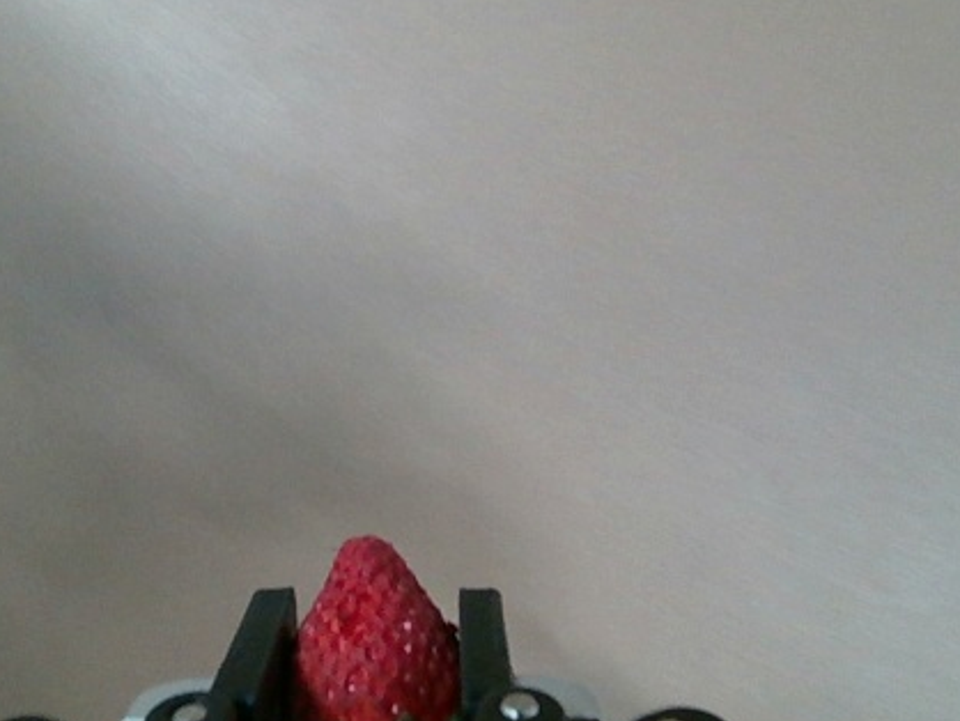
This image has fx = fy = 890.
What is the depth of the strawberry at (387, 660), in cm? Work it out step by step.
True size ≈ 2.5 cm
Edges: (295, 660), (458, 660)
Apparent size = 458 - 295 = 163 px
Depth = focal length * true size / apparent size = 890 * 2.5 / 163 = 13.7 cm
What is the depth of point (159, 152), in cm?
25.0
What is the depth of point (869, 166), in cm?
22.4
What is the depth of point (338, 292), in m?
0.239
